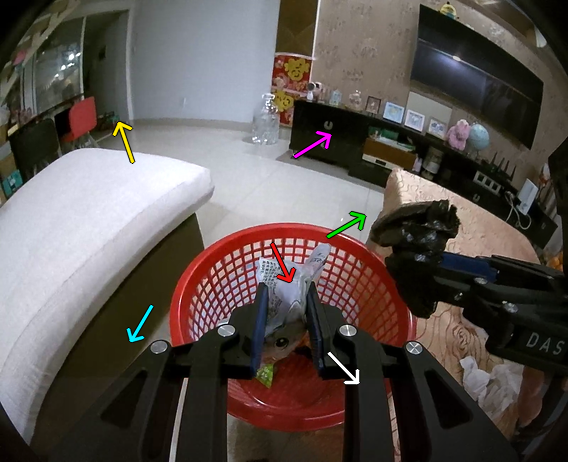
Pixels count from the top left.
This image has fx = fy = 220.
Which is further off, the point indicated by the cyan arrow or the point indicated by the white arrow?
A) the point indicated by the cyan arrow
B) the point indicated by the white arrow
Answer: A) the point indicated by the cyan arrow
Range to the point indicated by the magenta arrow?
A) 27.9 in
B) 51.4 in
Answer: B) 51.4 in
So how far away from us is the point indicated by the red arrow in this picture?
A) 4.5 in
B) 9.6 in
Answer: A) 4.5 in
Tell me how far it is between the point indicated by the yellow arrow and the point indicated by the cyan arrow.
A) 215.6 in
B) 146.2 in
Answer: B) 146.2 in
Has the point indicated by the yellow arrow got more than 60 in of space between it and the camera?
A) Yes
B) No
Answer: A) Yes
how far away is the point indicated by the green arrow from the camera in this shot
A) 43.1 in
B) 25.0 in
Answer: A) 43.1 in
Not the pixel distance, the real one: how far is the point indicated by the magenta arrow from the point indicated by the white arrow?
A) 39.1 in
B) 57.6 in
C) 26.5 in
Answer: B) 57.6 in
